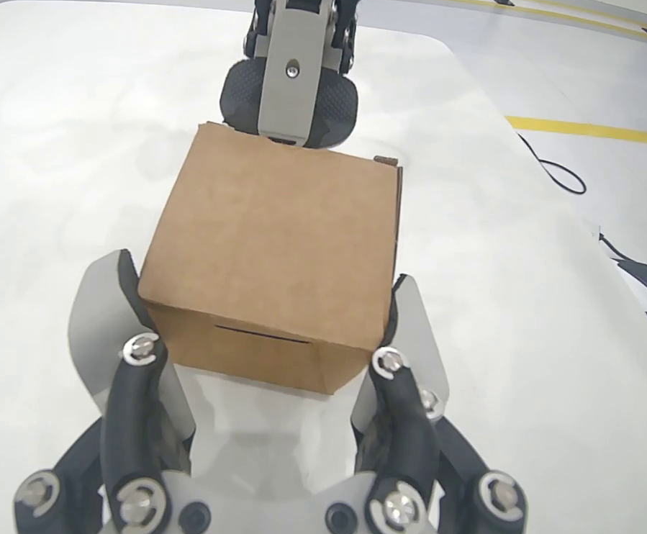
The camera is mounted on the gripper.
Tell me: the thin slit located at (264, 335) or the point at (485, 40), which is nearer the camera? Answer in a sentence.
In the depth comparison of the thin slit located at (264, 335) and the point at (485, 40), the closer one is the thin slit located at (264, 335).
Depth estimate for the point at (101, 227), please. Roughly is fine. Answer in a sentence.
In camera coordinates, the point at (101, 227) has a depth of 20 cm.
Is the point at (183, 435) in excess of 4 cm from the lens? Answer yes or no.
Yes.
Say whether the point at (303, 113) is located less than 20 cm from the camera that shot this. Answer yes or no.
Yes.
Which of the point at (47, 359) and the point at (204, 315) is at the greater distance from the camera? Answer in a sentence.
As for the point at (47, 359) and the point at (204, 315), the farther away is the point at (47, 359).
